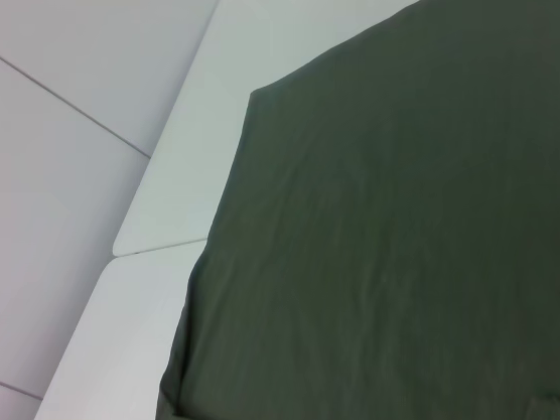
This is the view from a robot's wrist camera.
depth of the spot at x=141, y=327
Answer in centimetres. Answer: Approx. 68.7 centimetres
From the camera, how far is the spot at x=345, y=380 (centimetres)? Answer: Approx. 43.4 centimetres
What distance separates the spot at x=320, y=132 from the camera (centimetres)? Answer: Approx. 62.2 centimetres
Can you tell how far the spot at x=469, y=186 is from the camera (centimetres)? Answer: Approx. 44.1 centimetres
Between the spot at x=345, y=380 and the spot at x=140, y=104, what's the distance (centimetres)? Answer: Approx. 65.8 centimetres
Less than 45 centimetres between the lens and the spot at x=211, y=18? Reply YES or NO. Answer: NO
